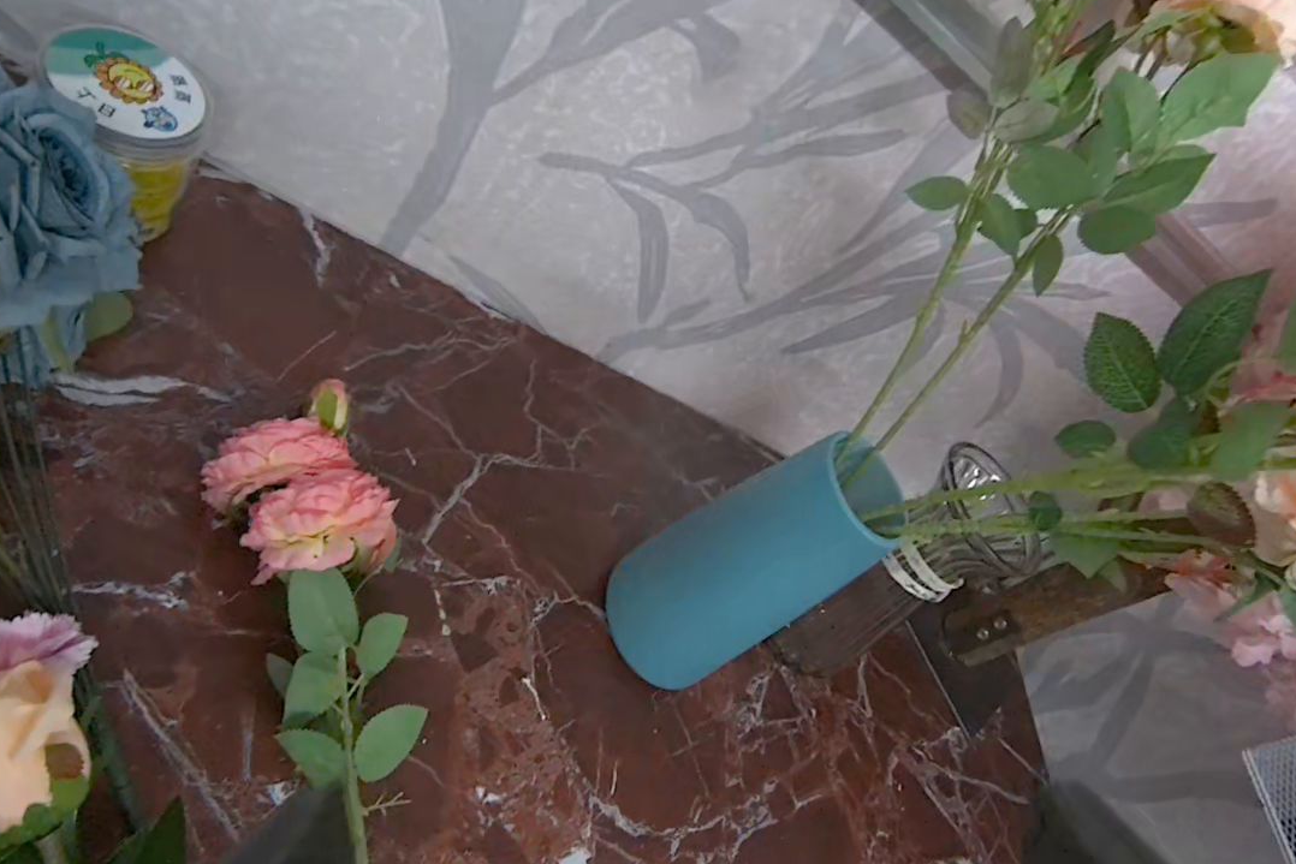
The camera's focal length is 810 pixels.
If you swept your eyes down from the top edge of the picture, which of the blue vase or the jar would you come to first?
the jar
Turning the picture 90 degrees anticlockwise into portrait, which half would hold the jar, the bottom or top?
bottom
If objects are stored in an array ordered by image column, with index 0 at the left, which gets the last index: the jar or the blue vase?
the blue vase
